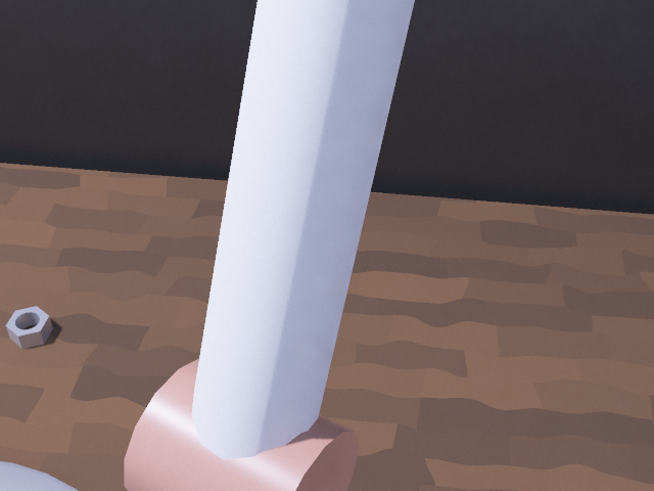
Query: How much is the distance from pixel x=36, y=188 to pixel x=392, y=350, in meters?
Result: Measured in 3D, the distance from pixel x=36, y=188 to pixel x=392, y=350 is 0.344 m.
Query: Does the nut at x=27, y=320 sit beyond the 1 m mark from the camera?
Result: no
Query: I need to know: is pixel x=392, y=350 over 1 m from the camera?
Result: no
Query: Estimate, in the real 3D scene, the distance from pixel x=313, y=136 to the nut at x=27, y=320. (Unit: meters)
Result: distance from pixel x=313, y=136 to the nut at x=27, y=320 is roughly 0.443 m
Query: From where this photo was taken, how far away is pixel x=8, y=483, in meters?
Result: In this image, the depth of pixel x=8, y=483 is roughly 0.554 m.
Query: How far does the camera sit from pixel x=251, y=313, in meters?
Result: The depth of pixel x=251, y=313 is 0.313 m.
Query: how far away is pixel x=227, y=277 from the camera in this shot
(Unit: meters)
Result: The range from the camera to pixel x=227, y=277 is 0.316 m.
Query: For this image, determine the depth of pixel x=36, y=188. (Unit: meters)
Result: The distance from the camera to pixel x=36, y=188 is 0.784 m.
